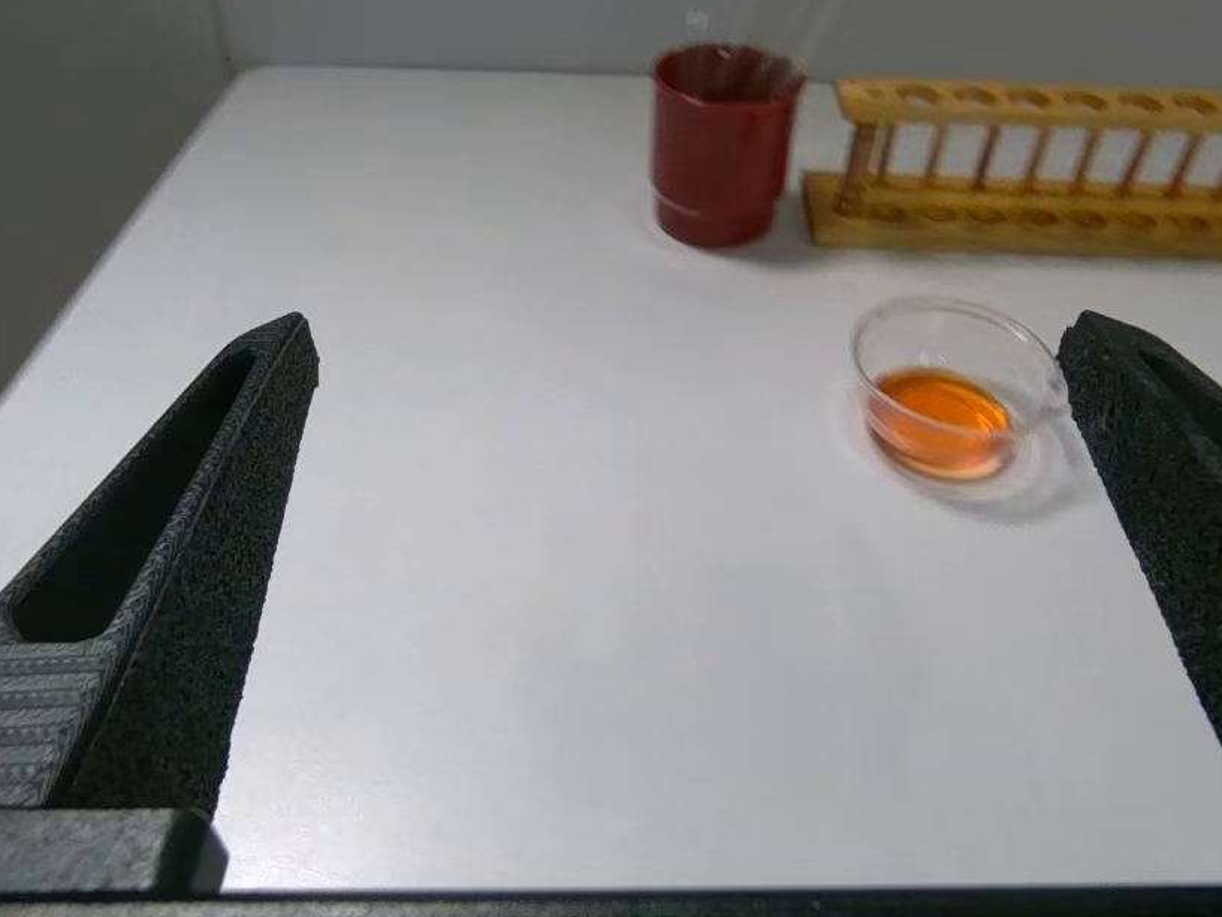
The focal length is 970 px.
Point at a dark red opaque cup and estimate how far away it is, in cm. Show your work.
Location: (724, 121)
Endpoints: (724, 246), (728, 47)
Size in pixels = √((728 - 724)² + (246 - 47)²) = 199 px
Actual size ≈ 11.1 cm
Distance from the camera = focal length · actual size / size in pixels = 970 · 11.1 / 199 = 54.1 cm
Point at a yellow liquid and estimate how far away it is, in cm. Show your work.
Location: (958, 451)
Endpoints: (869, 407), (1007, 439)
Size in pixels = √((1007 - 869)² + (439 - 407)²) = 142 px
Actual size ≈ 5.7 cm
Distance from the camera = focal length · actual size / size in pixels = 970 · 5.7 / 142 = 38.9 cm
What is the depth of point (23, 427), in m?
0.423
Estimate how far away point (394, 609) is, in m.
0.355
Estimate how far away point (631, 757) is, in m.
0.313
